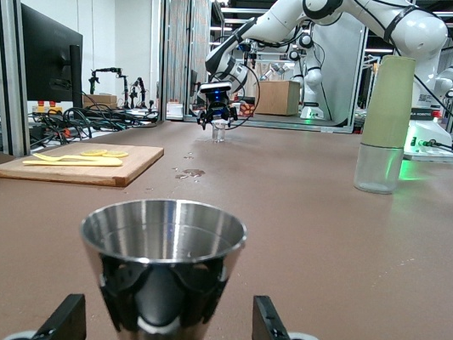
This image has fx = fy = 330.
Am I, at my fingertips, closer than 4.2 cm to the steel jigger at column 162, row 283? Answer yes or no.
No
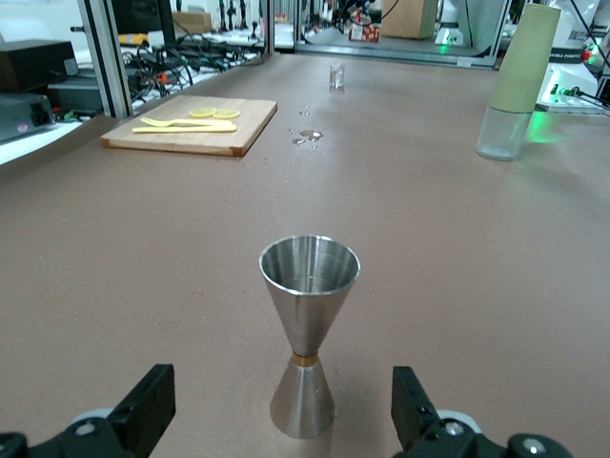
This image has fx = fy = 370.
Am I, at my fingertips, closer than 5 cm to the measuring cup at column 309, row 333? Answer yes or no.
Yes
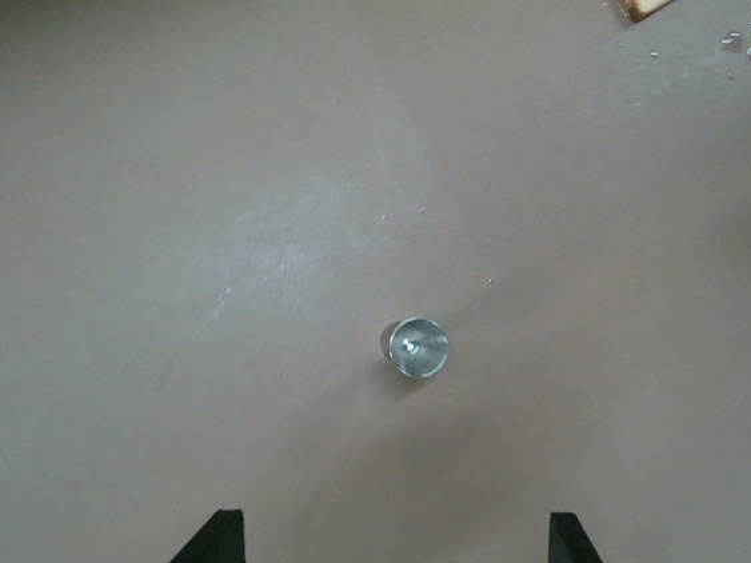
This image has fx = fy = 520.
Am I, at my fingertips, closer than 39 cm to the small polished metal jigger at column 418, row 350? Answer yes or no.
Yes
